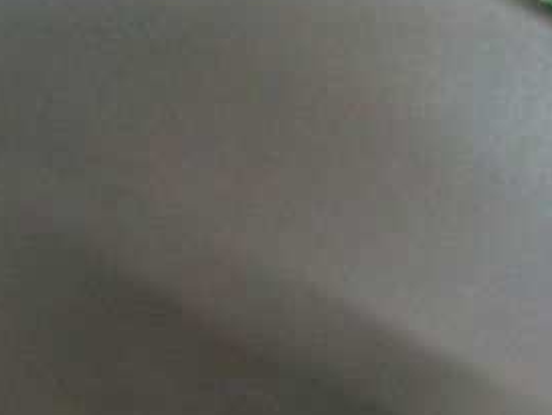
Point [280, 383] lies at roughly 186 millimetres from the camera.
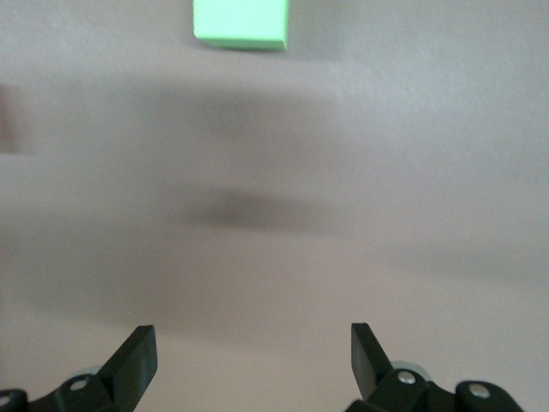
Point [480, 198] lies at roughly 291 millimetres from the camera.
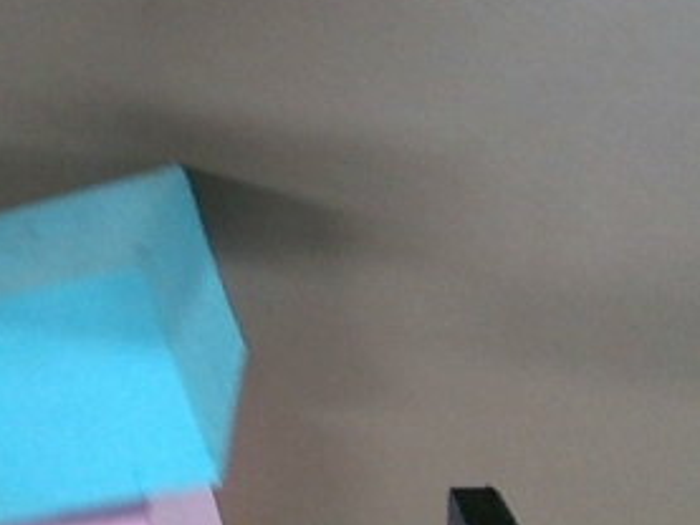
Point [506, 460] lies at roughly 293 millimetres from the camera.
